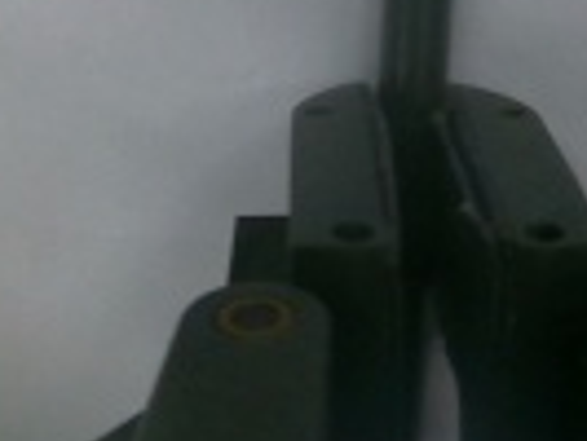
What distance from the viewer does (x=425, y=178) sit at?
0.294ft

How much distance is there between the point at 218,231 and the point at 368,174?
36 millimetres

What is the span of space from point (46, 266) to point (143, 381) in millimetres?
18

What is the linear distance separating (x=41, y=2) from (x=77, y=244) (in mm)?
28

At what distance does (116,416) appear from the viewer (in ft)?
0.398

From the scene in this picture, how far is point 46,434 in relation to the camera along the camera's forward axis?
123 millimetres

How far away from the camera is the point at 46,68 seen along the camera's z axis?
0.107 metres

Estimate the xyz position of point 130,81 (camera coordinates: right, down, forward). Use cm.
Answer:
(-1.8, -1.6, 10.7)

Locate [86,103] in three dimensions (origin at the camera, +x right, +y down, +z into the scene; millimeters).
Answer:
(-23, -13, 108)

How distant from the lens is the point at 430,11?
9.7cm

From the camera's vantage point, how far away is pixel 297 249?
0.073 meters

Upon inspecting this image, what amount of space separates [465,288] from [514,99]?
1.13 inches

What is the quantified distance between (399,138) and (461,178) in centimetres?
1.1

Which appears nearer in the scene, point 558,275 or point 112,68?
point 558,275

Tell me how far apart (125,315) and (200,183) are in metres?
0.019

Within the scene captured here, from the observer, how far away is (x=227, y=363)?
0.211ft

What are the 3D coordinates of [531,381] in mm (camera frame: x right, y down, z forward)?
(18, 12, 75)

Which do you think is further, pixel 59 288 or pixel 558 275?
pixel 59 288

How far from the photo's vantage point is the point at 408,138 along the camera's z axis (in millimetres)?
90

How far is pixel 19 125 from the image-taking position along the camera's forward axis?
10.9 centimetres
